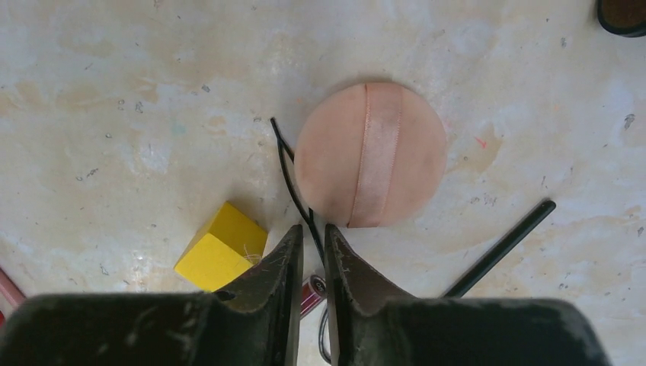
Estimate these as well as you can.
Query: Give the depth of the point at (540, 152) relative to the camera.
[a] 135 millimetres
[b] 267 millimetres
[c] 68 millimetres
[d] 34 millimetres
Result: [a] 135 millimetres
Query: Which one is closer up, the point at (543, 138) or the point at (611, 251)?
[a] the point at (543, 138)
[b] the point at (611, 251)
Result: [a] the point at (543, 138)
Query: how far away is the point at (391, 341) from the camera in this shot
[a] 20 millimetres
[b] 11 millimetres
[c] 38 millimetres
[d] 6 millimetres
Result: [c] 38 millimetres
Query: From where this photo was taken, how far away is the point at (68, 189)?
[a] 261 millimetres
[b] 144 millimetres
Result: [b] 144 millimetres
